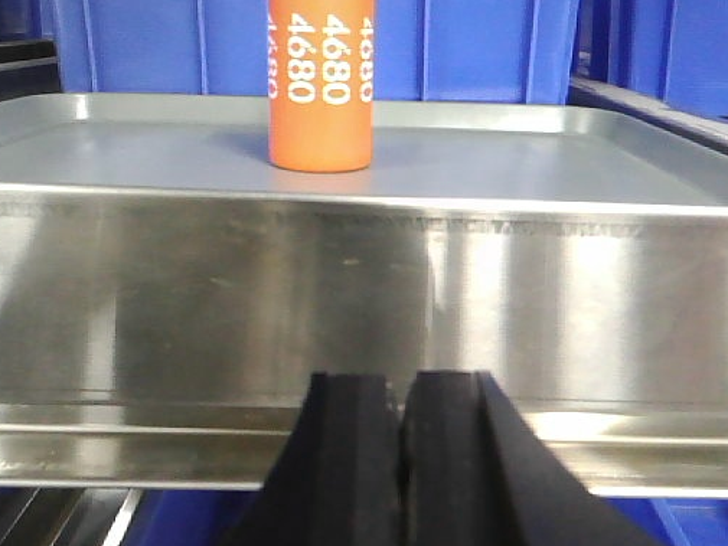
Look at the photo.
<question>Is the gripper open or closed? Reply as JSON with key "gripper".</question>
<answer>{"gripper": "closed"}</answer>
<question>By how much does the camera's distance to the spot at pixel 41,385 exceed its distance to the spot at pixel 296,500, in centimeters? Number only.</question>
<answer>13.9</answer>
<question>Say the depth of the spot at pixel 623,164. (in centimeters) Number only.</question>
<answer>35.7</answer>
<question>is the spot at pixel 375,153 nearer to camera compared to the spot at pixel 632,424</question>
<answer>No</answer>
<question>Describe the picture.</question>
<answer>An orange cylinder printed with white numbers stands on a grey metal surface, with blue panels behind it and dark gripper fingers in the foreground.</answer>
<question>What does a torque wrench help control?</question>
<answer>How tightly a bolt is fastened.</answer>
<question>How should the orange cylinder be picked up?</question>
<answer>Grip its sides gently, keeping it upright.</answer>
